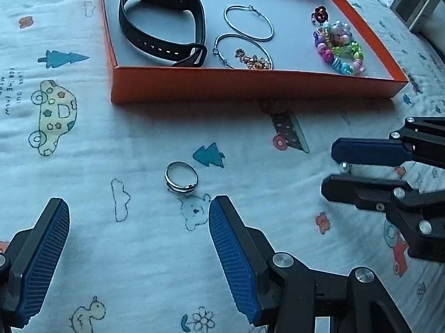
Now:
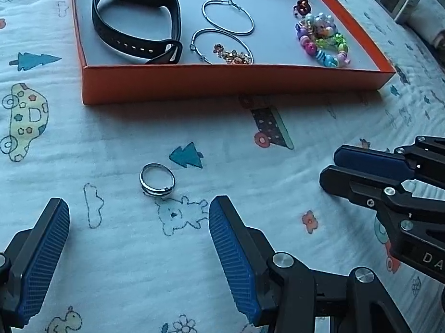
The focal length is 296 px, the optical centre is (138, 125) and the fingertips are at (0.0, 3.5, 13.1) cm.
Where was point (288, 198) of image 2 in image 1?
[301, 199]
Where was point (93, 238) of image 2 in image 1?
[116, 232]
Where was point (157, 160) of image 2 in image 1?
[181, 158]
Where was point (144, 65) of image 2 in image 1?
[170, 67]
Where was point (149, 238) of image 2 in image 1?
[171, 232]
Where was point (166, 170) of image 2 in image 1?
[190, 168]
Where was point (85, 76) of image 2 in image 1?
[115, 76]
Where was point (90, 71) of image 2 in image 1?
[119, 71]
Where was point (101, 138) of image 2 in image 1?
[128, 135]
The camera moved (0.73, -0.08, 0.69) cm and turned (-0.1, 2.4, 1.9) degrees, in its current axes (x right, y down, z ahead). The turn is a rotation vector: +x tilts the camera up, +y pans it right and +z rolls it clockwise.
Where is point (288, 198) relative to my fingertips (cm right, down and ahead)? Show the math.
Same point in image 1: (301, 199)
Lens distortion: too large to triangulate
Depth by eye ≈ 15.0 cm
Right of the camera ≈ 8.6 cm
Down from the camera ≈ 4.2 cm
From the fingertips = (right, down, depth) - fingertips = (8.6, 4.2, 15.0) - (0.0, 3.5, 13.1) = (8.6, 0.7, 1.9) cm
Between the fingers? no
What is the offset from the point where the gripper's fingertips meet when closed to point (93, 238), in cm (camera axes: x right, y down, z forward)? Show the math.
Same point in image 1: (116, 232)
Lens distortion: too large to triangulate
Depth by eye ≈ 12.4 cm
Right of the camera ≈ -2.0 cm
Down from the camera ≈ 5.1 cm
From the fingertips = (right, down, depth) - fingertips = (-2.0, 5.1, 12.4) - (0.0, 3.5, 13.1) = (-2.0, 1.6, -0.7) cm
Between the fingers? maybe
